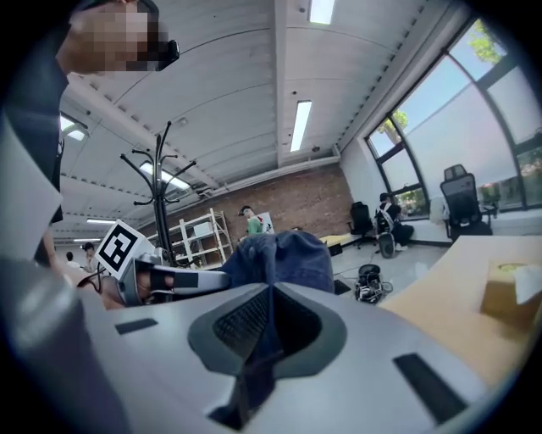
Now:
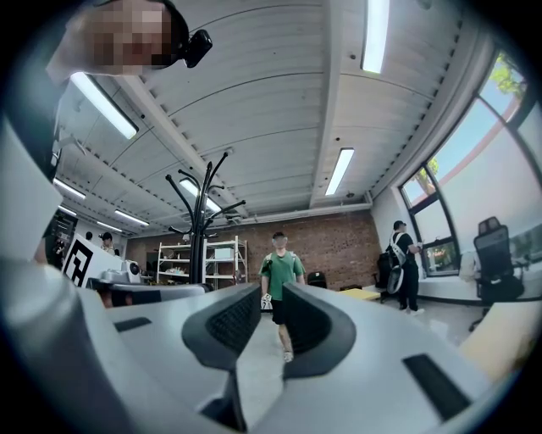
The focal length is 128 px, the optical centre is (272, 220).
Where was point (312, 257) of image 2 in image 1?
[289, 214]
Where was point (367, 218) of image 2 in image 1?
[337, 170]
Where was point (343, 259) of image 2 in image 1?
[318, 212]
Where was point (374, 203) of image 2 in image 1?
[342, 155]
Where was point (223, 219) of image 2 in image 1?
[194, 196]
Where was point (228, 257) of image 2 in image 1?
[207, 231]
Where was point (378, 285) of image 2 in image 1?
[353, 232]
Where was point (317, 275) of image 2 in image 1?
[295, 230]
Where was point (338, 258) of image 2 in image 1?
[312, 211]
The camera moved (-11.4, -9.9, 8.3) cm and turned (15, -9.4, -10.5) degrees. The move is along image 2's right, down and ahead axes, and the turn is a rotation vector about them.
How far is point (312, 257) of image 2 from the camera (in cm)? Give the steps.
Same point in image 1: (289, 214)
Lens distortion: small
With the camera's turn undone = (289, 214) rotated by (-15, 9.4, 10.5) degrees = (309, 254)
Disparity in x = 309 - 312 = -3 px, too small to triangulate
Estimated depth: about 324.5 cm
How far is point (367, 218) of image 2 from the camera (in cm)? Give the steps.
Same point in image 1: (337, 170)
Lens distortion: too large to triangulate
Estimated depth: about 329.9 cm
